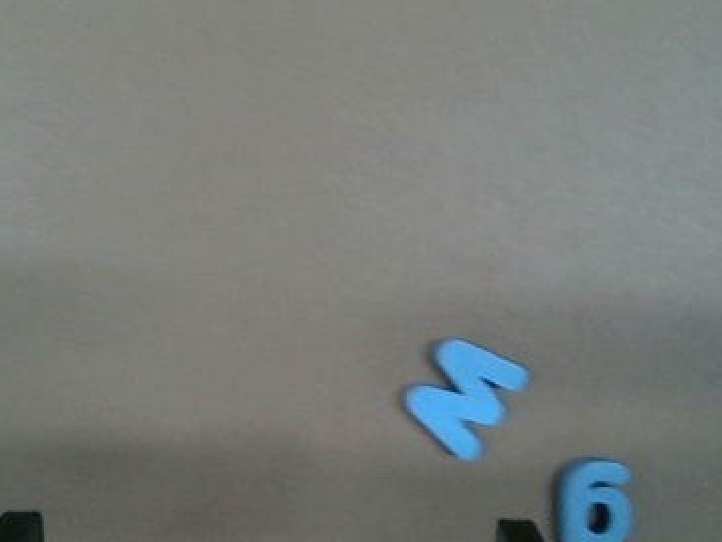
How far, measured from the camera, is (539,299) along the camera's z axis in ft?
0.925

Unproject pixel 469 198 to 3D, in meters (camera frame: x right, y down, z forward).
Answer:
(0.039, -0.026, 0.277)

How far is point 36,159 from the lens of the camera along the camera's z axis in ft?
0.838

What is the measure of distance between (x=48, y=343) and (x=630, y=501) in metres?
0.219

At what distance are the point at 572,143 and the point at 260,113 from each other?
0.370ft

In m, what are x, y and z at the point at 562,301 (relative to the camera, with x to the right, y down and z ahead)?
(0.073, 0.011, 0.283)

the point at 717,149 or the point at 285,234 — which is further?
the point at 717,149

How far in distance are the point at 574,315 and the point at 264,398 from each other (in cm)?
11.7

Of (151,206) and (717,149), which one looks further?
(717,149)

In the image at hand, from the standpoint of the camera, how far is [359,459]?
27.6 centimetres

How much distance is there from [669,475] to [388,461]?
106 mm

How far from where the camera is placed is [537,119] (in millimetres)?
279

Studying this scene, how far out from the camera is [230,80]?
0.863 ft

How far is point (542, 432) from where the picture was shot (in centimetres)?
28.5

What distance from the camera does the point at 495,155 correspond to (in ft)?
0.910

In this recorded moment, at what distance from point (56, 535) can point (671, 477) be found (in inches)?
8.85

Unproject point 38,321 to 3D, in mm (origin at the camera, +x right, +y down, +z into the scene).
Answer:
(-111, 17, 258)

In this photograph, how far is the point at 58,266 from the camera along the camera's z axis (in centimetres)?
25.8

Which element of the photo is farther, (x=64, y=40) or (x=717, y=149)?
(x=717, y=149)

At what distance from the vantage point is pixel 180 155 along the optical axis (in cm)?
26.2

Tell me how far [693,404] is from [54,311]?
0.234 metres
